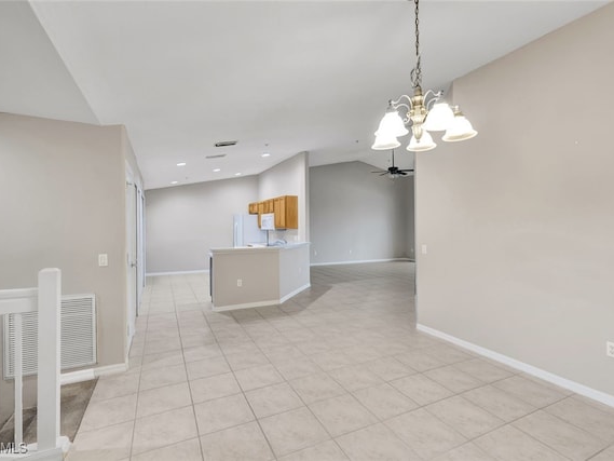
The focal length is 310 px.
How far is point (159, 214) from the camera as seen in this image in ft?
28.9

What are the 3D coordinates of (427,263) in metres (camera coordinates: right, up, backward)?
(1.49, -0.42, -3.91)

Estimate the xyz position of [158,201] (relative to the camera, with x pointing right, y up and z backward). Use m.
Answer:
(-4.27, 0.83, -8.82)

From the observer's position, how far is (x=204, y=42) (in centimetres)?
212

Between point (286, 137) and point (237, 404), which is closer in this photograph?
point (237, 404)

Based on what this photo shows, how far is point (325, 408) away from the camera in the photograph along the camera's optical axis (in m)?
2.33

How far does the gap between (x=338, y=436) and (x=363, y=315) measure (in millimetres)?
2813

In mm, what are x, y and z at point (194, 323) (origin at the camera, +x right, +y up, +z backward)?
(-1620, -1337, -4448)

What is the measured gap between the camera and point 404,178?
38.6ft

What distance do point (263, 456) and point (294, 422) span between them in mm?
358

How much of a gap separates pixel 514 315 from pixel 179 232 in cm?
831

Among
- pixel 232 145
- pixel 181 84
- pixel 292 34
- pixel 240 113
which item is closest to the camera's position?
pixel 292 34

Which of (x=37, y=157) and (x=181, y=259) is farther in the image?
(x=181, y=259)

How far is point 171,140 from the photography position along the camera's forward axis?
432 centimetres

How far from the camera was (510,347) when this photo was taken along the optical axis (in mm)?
3009

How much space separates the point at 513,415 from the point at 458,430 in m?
0.49

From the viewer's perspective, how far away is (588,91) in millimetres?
2444

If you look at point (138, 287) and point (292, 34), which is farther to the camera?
point (138, 287)

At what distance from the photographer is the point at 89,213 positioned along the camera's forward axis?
299 centimetres

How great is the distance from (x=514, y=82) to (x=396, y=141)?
5.91 feet

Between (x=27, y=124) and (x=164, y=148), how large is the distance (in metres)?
1.94

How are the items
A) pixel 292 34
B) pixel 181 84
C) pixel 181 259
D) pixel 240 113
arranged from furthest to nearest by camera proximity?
1. pixel 181 259
2. pixel 240 113
3. pixel 181 84
4. pixel 292 34

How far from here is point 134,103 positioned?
2.78 metres
